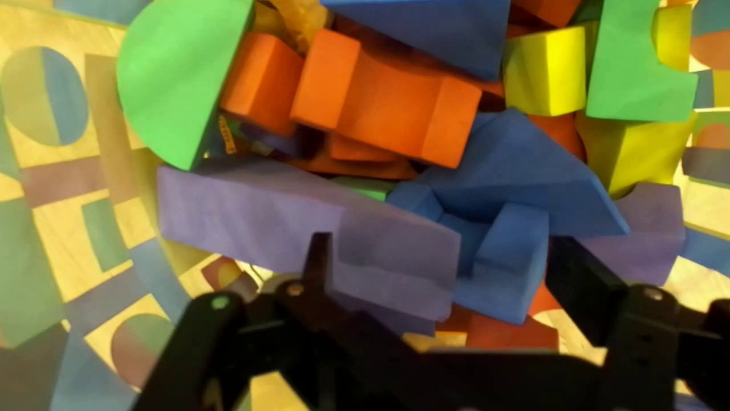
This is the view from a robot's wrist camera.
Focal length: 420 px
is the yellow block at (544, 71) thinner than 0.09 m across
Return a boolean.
true

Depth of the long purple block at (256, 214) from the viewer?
0.180 m

